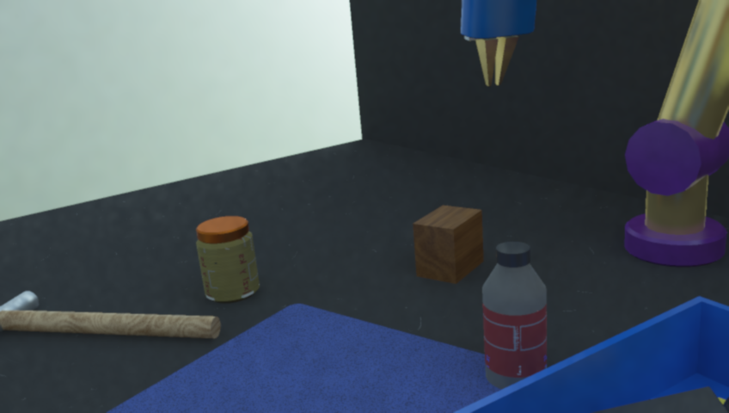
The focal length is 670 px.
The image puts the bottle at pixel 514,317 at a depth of 589mm.
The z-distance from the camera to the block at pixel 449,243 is 834mm.
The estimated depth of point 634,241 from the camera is 864mm.
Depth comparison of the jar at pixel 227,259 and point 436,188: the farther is point 436,188.
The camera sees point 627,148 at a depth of 841mm.
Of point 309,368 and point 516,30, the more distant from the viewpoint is point 516,30.
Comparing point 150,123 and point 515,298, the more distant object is point 150,123.
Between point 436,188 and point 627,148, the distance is 465mm.
